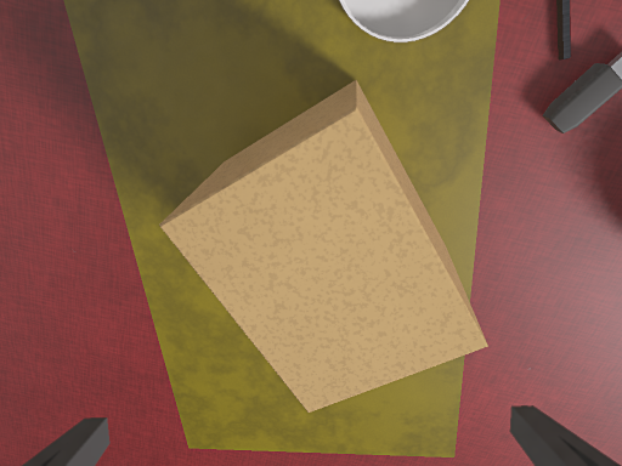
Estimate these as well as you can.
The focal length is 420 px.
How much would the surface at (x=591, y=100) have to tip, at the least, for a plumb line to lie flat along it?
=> Around 90 degrees.
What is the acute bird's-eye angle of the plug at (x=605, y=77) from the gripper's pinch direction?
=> Around 49 degrees.
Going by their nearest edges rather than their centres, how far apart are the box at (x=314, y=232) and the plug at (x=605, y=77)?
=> Around 6.9 centimeters.
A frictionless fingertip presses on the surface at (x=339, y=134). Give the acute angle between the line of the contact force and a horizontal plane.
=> Around 90 degrees.
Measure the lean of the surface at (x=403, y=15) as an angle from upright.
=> Around 90 degrees.
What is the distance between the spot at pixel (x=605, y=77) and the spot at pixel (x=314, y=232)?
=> Around 15.1 centimeters.
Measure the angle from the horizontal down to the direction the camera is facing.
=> Around 64 degrees.
